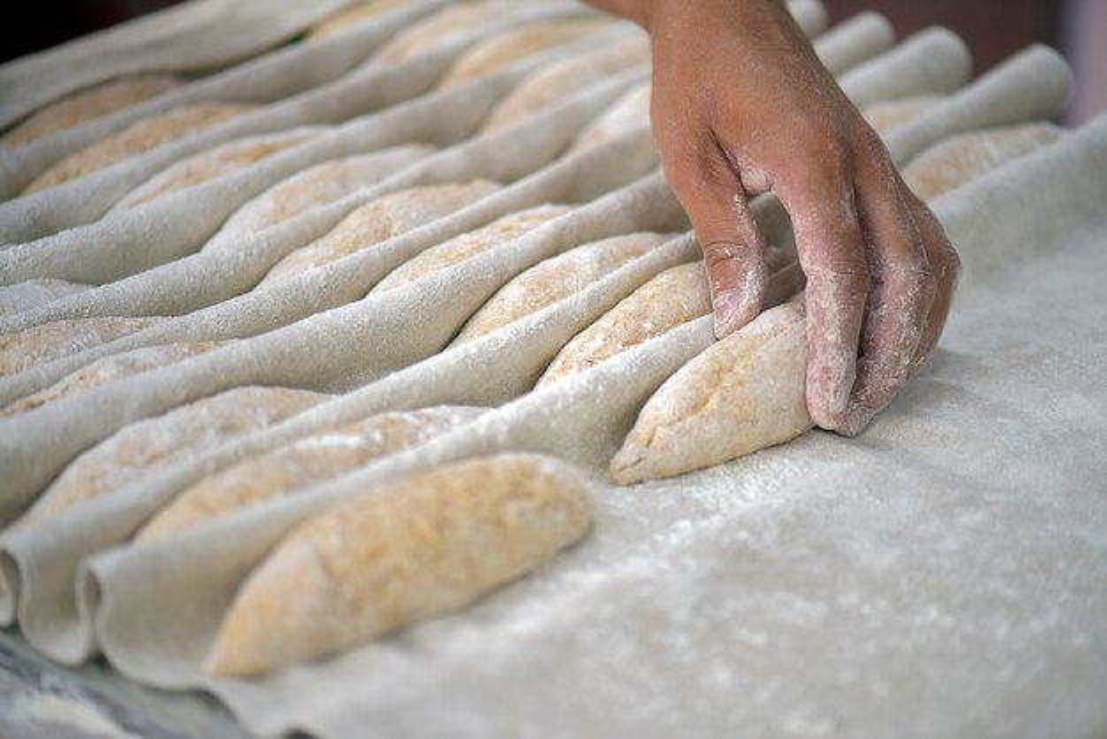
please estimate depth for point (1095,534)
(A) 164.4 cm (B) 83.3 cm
B
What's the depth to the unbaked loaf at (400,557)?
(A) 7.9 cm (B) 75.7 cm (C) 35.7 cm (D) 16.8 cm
B
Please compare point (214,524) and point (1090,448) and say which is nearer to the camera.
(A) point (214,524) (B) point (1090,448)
A
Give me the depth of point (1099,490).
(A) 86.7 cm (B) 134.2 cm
A
